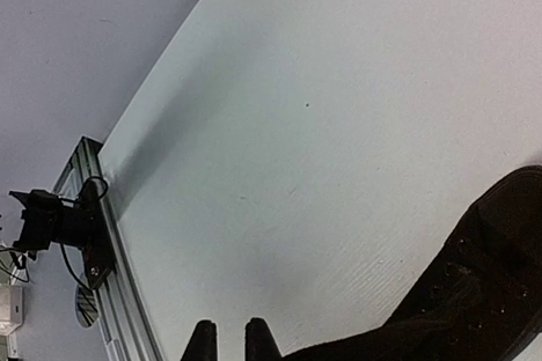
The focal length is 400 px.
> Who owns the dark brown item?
The photo can't tell who owns it.
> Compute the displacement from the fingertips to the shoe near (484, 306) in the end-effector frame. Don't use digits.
right: fourteen centimetres, down: eight centimetres, forward: six centimetres
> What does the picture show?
A dark brown, shoe-like item lies on a white surface near two black gripper fingertips, with a metal rail and a black device with cables at the left.
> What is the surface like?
It is a plain, flat white surface with a few small marks.
